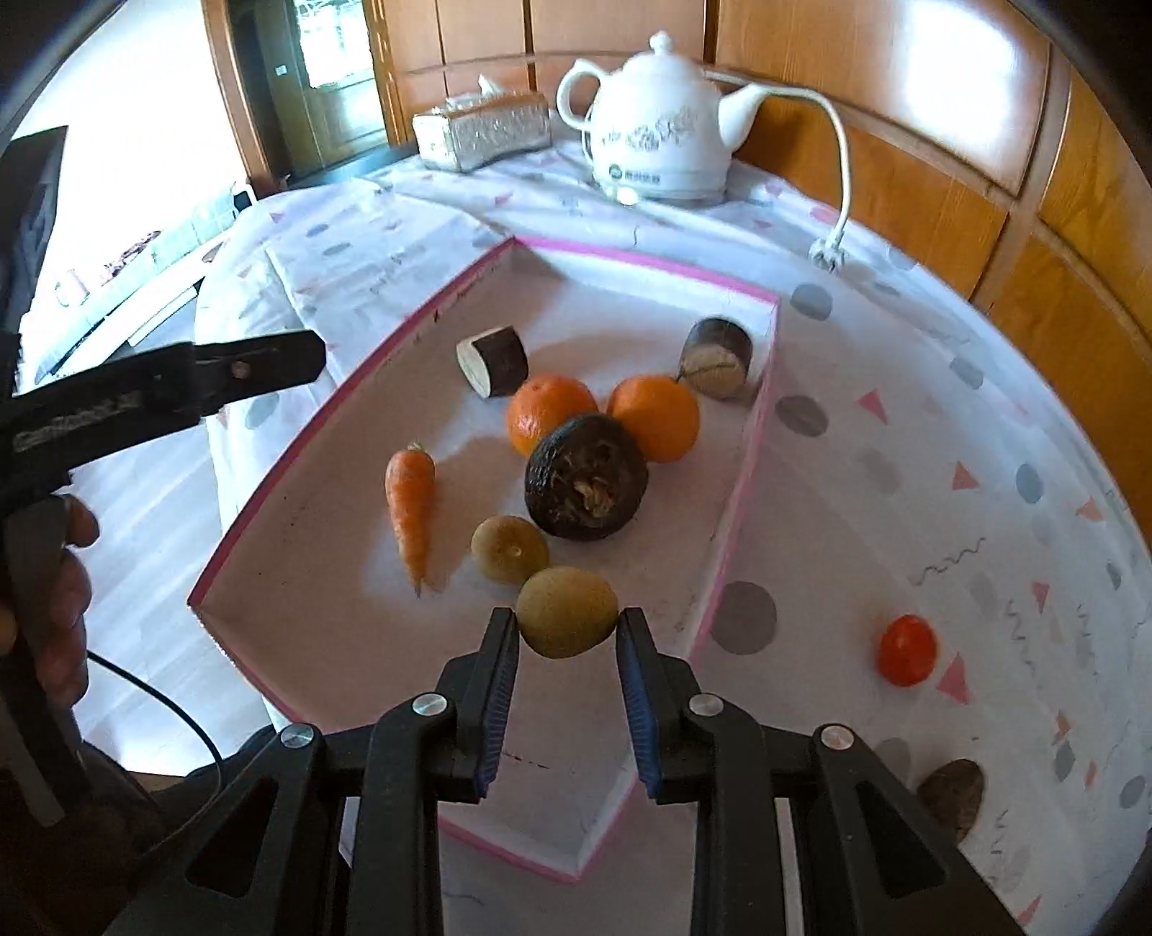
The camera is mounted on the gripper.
Question: In a mirrored copy of this image, which would be further right, the red tomato near 906,661 or the dark round fruit near 585,479?
Answer: The dark round fruit.

Question: Held at the same distance in front of a wrist camera, which would block less of the view, the dark round fruit near 585,479 or the small yellow round fruit near 566,609?
Answer: The small yellow round fruit.

Question: If the arms must not cross, with one working from the image's left and the other from its right, which object goes to the left arm, the red tomato near 906,661 or the dark round fruit near 585,479?
Answer: The dark round fruit.

Question: If you stood in front of the camera looking at it, would the white patterned cloth near 926,479 be on your left?
Answer: Yes.

Question: The small yellow round fruit near 566,609 is smaller than the dark round fruit near 585,479 in real life: false or true?
Answer: True.

